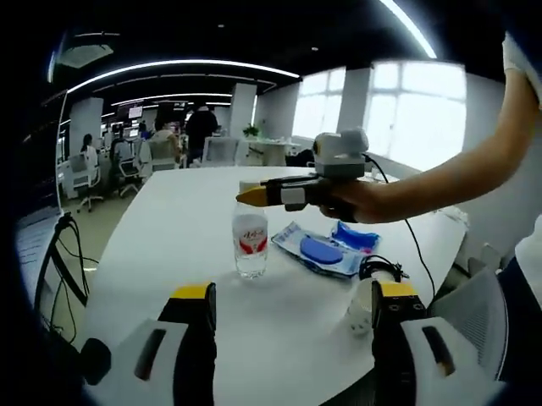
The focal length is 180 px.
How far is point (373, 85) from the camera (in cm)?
227.4
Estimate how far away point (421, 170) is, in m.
1.93
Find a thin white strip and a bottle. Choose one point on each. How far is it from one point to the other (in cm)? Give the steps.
Thin white strip: pixel (275, 71), depth ≈ 348.9 cm
Bottle: pixel (249, 223), depth ≈ 26.2 cm
Difference in the image plane ≈ 343.3 cm
Depth difference = 348.9 - 26.2 = 322.7 cm
Total distance = sqrt(difference in the image plane^2 + depth difference^2) = sqrt(343.3^2 + 322.7^2) = 471.2 cm
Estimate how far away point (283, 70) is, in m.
3.47
